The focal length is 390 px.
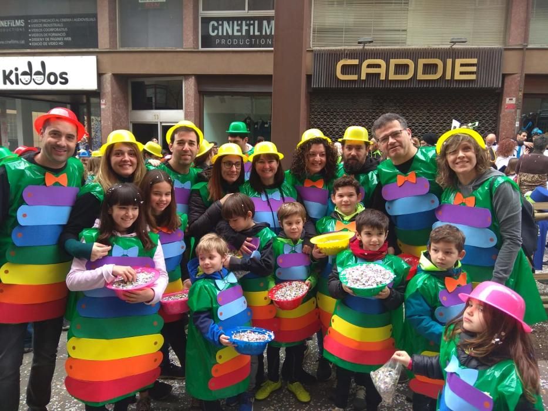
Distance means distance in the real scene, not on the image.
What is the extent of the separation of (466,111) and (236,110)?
7.64 meters

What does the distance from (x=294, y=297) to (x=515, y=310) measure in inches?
52.6

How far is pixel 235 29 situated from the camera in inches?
529

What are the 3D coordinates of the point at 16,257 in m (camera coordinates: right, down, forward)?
(-1.64, 0.33, 2.50)

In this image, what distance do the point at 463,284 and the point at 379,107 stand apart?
11.2m

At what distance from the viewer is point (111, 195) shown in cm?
250

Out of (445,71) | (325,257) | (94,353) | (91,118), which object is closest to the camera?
(94,353)

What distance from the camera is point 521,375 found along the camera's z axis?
1730mm

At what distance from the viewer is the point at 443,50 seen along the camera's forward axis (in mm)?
11930

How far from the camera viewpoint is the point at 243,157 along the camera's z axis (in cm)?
360

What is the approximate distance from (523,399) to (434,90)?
39.8ft

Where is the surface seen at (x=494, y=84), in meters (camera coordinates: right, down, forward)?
(6.62, -3.63, 11.77)

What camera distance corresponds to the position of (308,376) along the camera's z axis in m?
3.37

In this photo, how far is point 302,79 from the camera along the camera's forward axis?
18.3 ft

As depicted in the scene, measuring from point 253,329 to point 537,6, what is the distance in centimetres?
1441

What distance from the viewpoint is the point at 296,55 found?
5.51 m

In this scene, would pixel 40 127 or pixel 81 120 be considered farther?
pixel 81 120

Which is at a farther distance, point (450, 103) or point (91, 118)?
point (91, 118)

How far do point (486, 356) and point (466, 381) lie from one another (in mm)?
153

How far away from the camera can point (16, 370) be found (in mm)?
2525

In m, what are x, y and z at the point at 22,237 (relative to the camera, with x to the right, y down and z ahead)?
(-1.59, 0.20, 2.48)

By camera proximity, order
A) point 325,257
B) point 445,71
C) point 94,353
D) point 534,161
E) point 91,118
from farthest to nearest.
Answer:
point 91,118
point 445,71
point 534,161
point 325,257
point 94,353

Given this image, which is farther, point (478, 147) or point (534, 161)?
point (534, 161)
